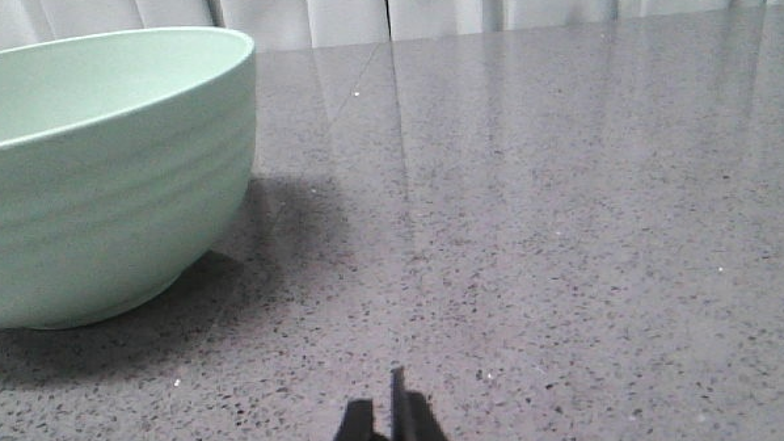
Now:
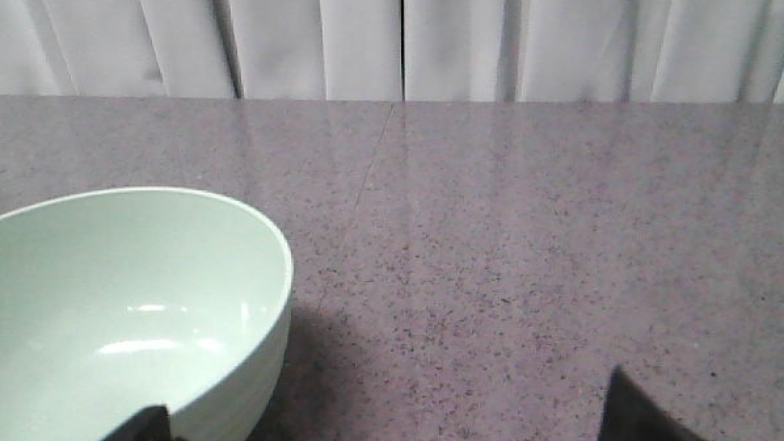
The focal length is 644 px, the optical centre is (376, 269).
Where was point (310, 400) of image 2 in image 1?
[292, 235]
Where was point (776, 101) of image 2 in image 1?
[769, 3]
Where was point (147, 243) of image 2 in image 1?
[115, 92]
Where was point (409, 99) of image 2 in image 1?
[396, 38]
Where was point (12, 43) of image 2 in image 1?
[2, 20]
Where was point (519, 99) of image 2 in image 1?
[507, 27]
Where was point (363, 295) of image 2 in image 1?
[350, 163]
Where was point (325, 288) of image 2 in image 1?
[310, 162]
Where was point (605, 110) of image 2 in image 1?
[595, 27]
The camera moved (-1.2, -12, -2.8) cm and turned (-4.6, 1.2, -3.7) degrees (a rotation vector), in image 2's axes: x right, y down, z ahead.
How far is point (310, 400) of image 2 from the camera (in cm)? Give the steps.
Match in image 1: (292, 235)
Lens distortion: small
With the camera's turn undone = (292, 235) rotated by (4.6, -1.2, 3.7) degrees = (282, 177)
Disparity in y = 177 - 400 = -223 px
Pixels from centre = 177 - 269 = -92 px
Depth = (focal length * move down - pixels from centre * move ahead) / disparity = (644 * (-12) - (-92) * (-2.8)) / (-223) = (-7728 - 257.6) / (-223) = -7985.6 / (-223) = 35.8 cm
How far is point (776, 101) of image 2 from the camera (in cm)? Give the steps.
Match in image 1: (769, 3)
Lens distortion: small
With the camera's turn undone = (769, 3) rotated by (4.6, -1.2, 3.7) degrees = (783, -29)
Disparity in y = -29 - 101 = -130 px
Pixels from centre = -29 - 269 = -298 px
Depth = (focal length * move down - pixels from centre * move ahead) / disparity = (644 * (-12) - (-298) * (-2.8)) / (-130) = (-7728 - 834.4) / (-130) = -8562.4 / (-130) = 65.9 cm
